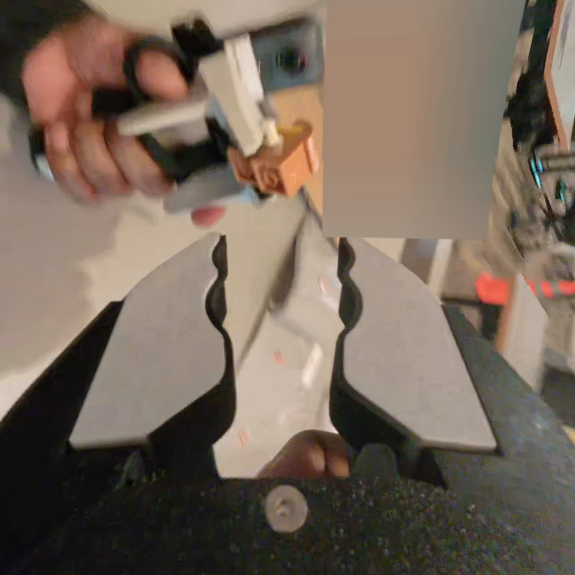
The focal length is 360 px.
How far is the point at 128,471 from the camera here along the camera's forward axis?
0.197 feet

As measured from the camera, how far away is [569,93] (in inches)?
85.42

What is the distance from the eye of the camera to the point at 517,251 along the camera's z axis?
13.595 ft

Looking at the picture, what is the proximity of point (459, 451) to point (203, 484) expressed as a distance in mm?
43

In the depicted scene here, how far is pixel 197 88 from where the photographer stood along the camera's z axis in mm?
162

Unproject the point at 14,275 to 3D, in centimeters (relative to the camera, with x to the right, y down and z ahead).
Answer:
(-19.6, -1.0, 25.4)

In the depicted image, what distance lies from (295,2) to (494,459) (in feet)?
1.62

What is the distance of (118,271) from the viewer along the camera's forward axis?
303 millimetres

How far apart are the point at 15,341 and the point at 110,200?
12.7cm

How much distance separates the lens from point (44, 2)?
0.20m

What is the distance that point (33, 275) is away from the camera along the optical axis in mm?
261

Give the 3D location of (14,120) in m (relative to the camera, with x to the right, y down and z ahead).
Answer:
(-0.192, -0.119, 0.240)

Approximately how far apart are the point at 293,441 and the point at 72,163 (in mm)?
258

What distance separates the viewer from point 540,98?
7.113 ft

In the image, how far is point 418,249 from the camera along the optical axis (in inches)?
26.78

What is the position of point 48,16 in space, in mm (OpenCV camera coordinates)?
(-146, -167, 204)
